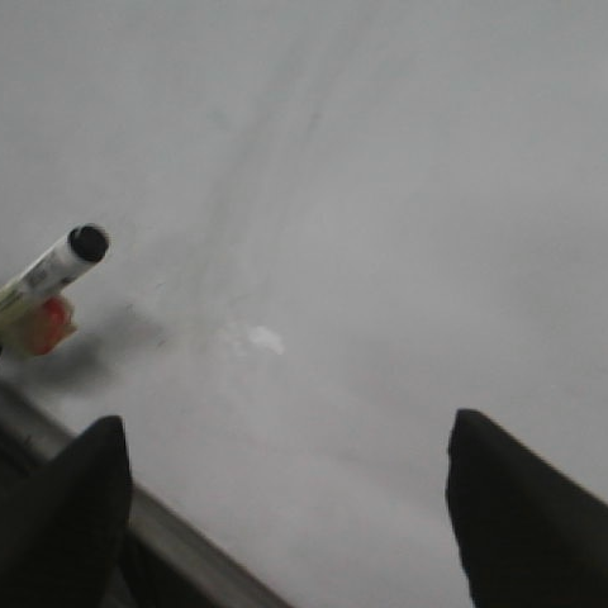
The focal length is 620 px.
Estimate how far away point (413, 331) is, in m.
0.249
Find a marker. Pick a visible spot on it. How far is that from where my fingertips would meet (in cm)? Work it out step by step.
Where the fingertips would meet: pixel (296, 458), depth ≈ 11.7 cm
Marker: pixel (80, 250), depth ≈ 25.3 cm
Forward = object depth - fingertip depth = 25.3 - 11.7 = 13.6 cm
Right of the fingertips ≈ -8.7 cm
Down from the fingertips ≈ -4.8 cm
Total distance = √(forward² + right² + down²) = √(13.6² + (-8.7)² + (-4.8)²) = 16.8 cm
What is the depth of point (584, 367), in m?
0.218
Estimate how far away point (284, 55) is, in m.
0.301
